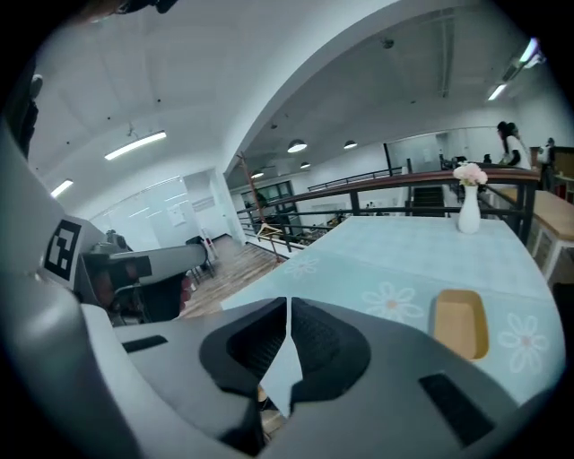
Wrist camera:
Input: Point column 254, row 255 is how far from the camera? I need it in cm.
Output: 289.2 centimeters
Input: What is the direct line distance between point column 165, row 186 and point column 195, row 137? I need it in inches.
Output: 57.8 inches
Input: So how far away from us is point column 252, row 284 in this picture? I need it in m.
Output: 0.551 meters
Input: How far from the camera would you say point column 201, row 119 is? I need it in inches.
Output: 92.7 inches
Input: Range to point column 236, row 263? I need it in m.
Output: 2.742 meters
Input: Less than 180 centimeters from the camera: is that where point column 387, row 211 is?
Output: yes
